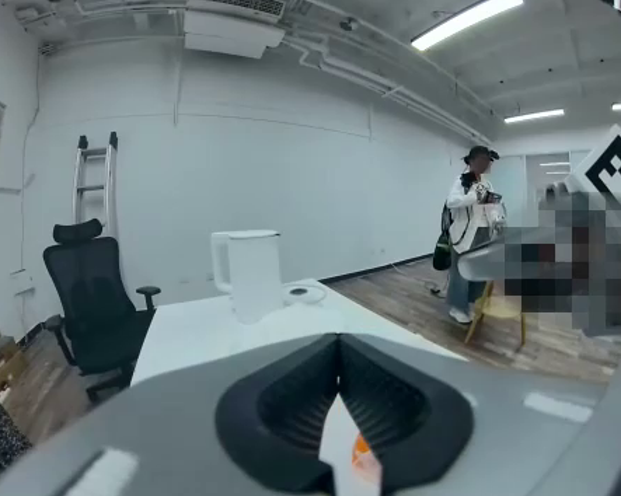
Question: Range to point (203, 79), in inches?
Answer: About 68.7 in

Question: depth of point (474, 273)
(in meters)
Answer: About 0.149 m

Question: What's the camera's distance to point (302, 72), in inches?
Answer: About 83.5 in

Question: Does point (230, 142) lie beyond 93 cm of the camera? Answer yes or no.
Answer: Yes

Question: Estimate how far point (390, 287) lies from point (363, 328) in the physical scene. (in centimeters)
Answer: About 213.9 cm

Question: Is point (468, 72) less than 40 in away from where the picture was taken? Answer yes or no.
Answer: No

